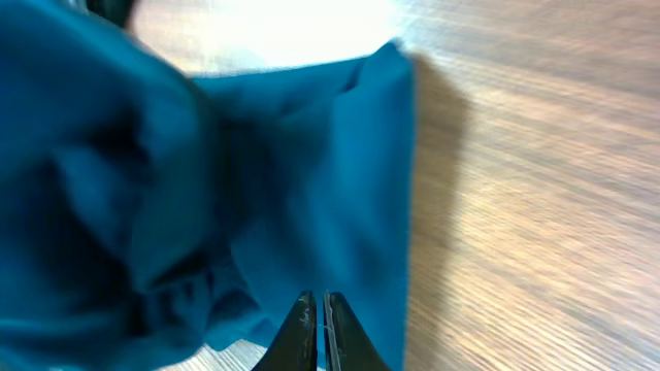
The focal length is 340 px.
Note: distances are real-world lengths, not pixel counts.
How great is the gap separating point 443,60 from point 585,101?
0.070 meters

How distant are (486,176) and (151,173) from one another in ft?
0.579

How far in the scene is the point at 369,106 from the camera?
0.189 m

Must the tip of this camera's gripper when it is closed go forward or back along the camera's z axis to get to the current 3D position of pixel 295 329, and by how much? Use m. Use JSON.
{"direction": "back", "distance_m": 0.026}

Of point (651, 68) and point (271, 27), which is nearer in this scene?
point (651, 68)

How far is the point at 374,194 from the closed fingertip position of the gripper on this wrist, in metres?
0.103

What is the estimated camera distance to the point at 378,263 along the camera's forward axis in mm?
192

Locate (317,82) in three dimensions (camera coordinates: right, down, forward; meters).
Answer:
(-0.006, -0.065, 0.213)

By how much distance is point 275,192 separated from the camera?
0.216 meters

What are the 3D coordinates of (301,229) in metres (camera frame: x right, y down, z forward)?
(-0.016, 0.028, 0.209)

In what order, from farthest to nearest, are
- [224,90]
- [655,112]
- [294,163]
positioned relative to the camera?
[224,90]
[294,163]
[655,112]

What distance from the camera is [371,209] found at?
7.51 inches

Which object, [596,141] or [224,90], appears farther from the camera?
[224,90]

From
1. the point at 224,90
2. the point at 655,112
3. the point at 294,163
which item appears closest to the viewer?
the point at 655,112

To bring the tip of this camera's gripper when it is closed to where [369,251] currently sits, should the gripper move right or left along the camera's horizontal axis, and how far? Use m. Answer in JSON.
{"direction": "right", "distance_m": 0.025}

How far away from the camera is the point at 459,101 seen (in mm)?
181

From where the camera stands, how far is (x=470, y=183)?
179mm

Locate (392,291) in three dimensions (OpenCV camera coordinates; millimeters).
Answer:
(38, 62, 193)

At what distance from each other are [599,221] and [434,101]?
9.7 cm

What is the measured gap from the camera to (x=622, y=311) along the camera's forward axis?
146mm

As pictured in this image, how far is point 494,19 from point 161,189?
19.6 cm

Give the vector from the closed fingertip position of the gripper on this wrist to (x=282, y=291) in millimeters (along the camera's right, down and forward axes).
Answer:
(-28, 33, 117)

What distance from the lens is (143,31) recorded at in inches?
13.91

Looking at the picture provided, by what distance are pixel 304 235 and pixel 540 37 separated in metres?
0.163

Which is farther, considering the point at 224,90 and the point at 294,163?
the point at 224,90

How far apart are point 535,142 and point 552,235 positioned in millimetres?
45

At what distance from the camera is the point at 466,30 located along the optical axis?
177 millimetres
